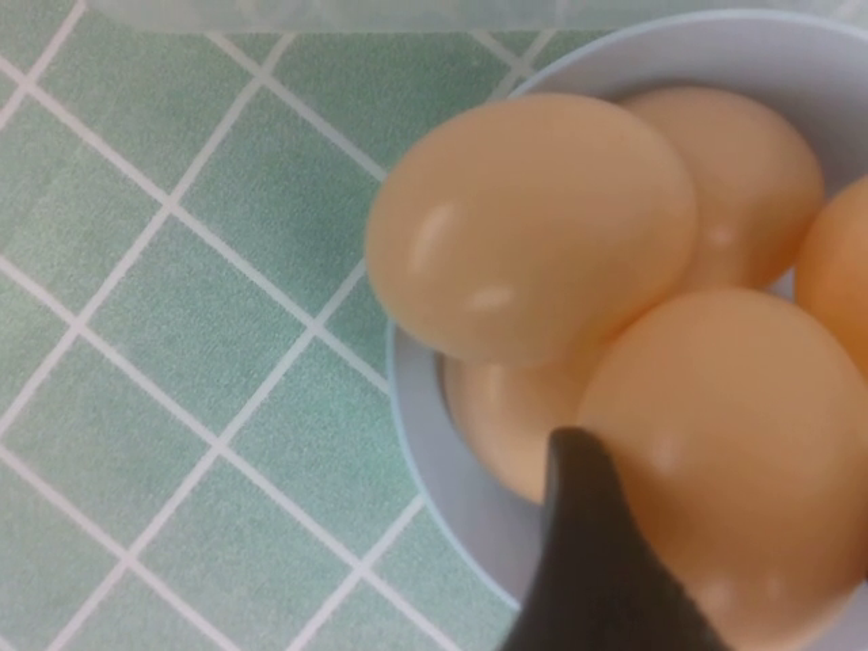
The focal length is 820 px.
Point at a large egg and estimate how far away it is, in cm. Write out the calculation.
Pixel: (535, 223)
Endpoints: (392, 316), (664, 138)
Size in pixels = √((664 - 392)² + (316 - 138)²) = 325 px
Physical size ≈ 5.3 cm
Distance = focal length × physical size / size in pixels = 820 × 5.3 / 325 = 13.4 cm
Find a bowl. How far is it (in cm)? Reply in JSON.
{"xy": [800, 64], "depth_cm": 15.0}
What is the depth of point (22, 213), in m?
0.21
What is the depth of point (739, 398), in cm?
10.8
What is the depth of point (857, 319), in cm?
13.2
